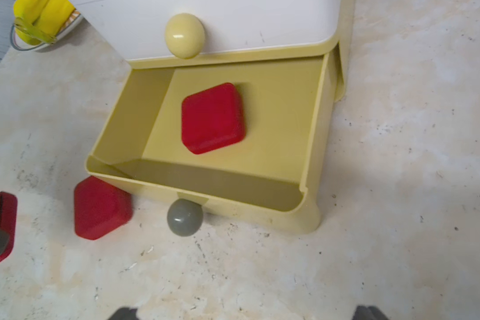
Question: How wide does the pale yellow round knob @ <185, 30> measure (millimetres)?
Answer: 28 mm

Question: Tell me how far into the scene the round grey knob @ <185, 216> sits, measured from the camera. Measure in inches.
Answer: 8.9 in

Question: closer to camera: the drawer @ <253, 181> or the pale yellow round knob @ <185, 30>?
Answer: the pale yellow round knob

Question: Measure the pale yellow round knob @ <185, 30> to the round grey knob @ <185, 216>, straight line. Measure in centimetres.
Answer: 12.6 cm

